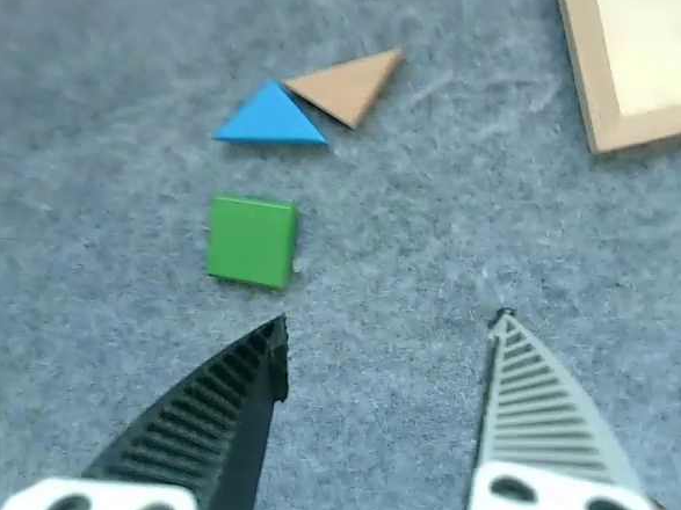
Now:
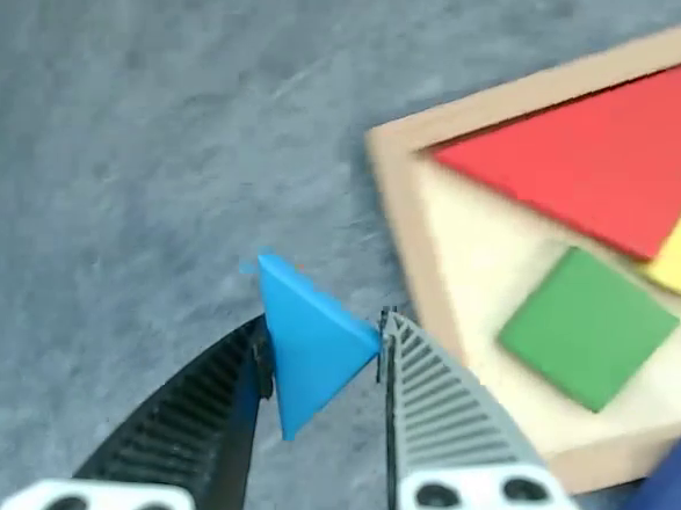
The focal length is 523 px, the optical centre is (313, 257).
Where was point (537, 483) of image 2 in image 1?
on the gripper
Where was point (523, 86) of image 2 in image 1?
out of view
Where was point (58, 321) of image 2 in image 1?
[233, 11]
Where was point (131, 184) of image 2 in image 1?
out of view
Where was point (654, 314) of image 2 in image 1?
out of view
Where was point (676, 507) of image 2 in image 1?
out of view
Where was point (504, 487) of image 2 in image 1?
on the gripper
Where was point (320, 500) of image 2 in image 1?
[441, 164]
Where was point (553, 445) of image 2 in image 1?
[660, 101]
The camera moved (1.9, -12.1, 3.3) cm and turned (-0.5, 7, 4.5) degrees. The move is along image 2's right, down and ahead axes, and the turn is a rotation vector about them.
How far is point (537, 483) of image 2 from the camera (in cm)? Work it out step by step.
Same point in image 1: it moves with the camera, so can't triangulate
Estimated depth ≈ 7.4 cm
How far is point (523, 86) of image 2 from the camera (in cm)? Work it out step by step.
Same point in image 1: out of view, so can't triangulate
Estimated depth ≈ 14.4 cm
